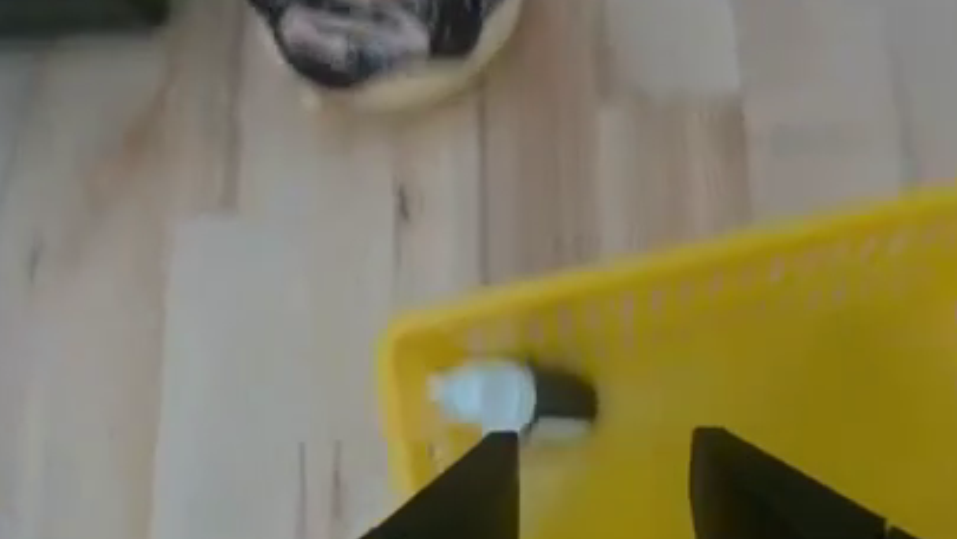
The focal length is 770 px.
When the small bottle at (511, 395) and the basket at (894, 343) are compared by distance to the fingertips, the closer is the small bottle.
